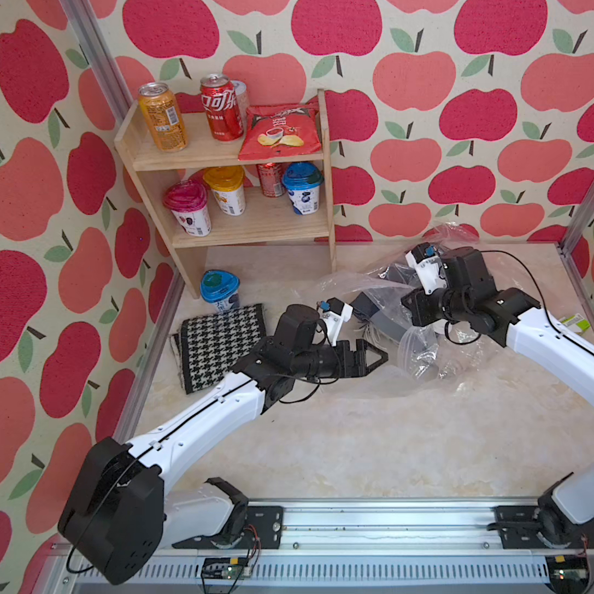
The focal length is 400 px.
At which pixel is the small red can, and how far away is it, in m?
(269, 174), 0.982 m
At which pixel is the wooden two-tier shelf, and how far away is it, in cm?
(266, 223), 99.7 cm
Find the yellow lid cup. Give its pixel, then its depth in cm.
(226, 183), 92.8 cm
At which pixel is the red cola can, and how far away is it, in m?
(219, 98), 0.751 m
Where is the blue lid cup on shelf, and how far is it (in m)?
(302, 181), 0.939 m
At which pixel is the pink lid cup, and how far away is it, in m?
(188, 200), 0.879 m
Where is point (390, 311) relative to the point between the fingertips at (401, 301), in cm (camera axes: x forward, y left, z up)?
5.5, 1.9, -2.6
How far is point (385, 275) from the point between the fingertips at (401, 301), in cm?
11.6
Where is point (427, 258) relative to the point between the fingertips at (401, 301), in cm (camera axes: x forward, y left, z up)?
-10.3, -3.5, 8.3
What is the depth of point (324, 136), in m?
0.77
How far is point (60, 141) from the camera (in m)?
0.74
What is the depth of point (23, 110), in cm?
65.5
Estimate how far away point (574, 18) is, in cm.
81.6
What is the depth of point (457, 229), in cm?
120.7
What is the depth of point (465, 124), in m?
0.99
